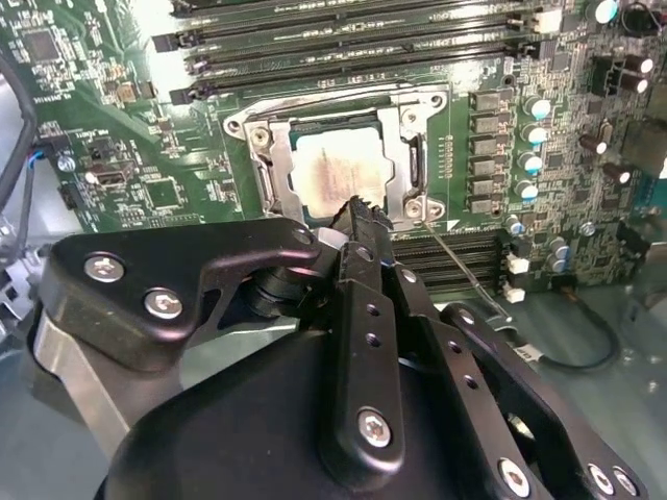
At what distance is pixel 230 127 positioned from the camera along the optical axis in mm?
194

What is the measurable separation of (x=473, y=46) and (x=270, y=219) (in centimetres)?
12.6

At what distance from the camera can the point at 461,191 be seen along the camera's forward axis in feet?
0.69

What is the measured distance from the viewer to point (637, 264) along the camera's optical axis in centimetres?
23.1

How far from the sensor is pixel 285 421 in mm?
64

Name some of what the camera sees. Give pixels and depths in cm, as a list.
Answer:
- thin metal locking lever (452, 254): 22.8 cm
- cpu cover (272, 161): 19.6 cm

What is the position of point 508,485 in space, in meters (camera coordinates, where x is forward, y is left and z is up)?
(0.063, -0.027, -0.036)

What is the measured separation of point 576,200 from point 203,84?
0.19 metres

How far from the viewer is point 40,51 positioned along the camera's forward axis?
17.7cm

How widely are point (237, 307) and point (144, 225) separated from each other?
144 mm

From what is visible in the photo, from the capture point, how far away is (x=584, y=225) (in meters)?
0.22

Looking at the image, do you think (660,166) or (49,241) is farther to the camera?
(49,241)

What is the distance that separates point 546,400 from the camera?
9.4 centimetres

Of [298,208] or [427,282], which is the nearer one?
[298,208]

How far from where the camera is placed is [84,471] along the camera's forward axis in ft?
0.61

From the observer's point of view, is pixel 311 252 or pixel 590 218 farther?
pixel 590 218

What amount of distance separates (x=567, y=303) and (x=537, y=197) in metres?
0.07

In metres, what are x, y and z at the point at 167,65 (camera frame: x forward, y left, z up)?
(0.179, 0.072, 0.080)
